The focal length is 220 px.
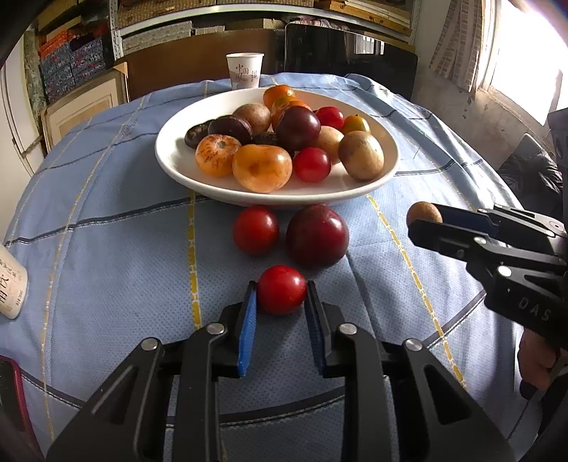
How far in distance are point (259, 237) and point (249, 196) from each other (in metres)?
0.03

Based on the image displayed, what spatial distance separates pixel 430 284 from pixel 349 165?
0.12 m

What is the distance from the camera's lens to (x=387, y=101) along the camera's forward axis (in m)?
0.40

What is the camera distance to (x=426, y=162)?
252 mm

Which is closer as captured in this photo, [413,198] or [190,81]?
[413,198]

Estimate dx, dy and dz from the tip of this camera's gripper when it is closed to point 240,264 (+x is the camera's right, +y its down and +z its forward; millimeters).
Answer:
(-27, -15, 13)

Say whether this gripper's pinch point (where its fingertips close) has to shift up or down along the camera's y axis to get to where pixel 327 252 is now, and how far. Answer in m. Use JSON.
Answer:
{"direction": "up", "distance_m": 0.024}

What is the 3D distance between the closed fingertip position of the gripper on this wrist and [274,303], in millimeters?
21

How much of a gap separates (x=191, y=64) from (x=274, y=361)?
1290mm

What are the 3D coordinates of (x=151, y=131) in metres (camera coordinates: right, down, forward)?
(-0.198, -0.157, 0.263)

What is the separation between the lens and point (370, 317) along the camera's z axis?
125 mm

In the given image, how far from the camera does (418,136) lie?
287mm

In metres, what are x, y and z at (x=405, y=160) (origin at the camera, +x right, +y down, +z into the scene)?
(0.166, -0.098, 0.246)

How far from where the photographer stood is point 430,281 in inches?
5.60

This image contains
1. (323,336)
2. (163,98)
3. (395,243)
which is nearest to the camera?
(323,336)

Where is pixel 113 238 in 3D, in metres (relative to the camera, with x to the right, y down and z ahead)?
(-0.144, 0.004, 0.147)

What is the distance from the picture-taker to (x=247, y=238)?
131 mm

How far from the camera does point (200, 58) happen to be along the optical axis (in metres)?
0.81

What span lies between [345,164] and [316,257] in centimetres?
9.3

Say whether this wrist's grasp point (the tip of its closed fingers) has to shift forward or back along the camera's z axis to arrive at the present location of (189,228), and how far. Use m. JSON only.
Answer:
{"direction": "forward", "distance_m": 0.028}

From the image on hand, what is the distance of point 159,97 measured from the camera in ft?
1.20

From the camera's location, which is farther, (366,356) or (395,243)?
(395,243)

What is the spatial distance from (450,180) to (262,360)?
0.31 meters

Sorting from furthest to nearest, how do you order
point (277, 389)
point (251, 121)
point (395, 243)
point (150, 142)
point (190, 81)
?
point (190, 81), point (150, 142), point (251, 121), point (395, 243), point (277, 389)

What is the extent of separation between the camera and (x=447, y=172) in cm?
23.9

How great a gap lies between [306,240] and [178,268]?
0.09 meters

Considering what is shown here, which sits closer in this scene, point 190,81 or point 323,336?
point 323,336
